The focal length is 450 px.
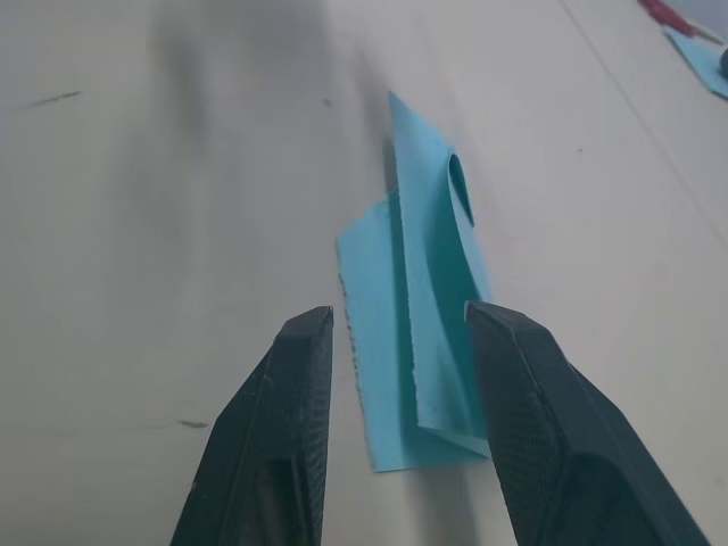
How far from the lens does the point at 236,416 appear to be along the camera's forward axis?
0.219ft

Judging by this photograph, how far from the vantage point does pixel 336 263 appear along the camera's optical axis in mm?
169

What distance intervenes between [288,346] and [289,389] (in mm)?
10

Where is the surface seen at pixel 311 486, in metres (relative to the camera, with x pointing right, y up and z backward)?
(-0.008, -0.033, -0.067)

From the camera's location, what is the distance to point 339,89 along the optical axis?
0.236 meters

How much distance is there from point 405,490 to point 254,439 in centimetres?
8.0

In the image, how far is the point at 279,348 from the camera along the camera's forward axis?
0.077 m

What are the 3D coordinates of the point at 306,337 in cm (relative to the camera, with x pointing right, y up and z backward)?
(-1.0, -1.2, -8.0)

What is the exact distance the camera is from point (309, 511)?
6.7 centimetres

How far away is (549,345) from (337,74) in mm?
213

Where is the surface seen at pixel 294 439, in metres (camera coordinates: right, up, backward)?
(-0.010, -0.024, -0.062)

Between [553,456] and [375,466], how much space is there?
77 mm

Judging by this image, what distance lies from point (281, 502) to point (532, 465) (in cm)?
3.7

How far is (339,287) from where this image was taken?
162 millimetres

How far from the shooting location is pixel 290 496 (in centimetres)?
6.4

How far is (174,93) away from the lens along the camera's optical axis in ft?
0.644

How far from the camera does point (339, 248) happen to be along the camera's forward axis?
174 millimetres
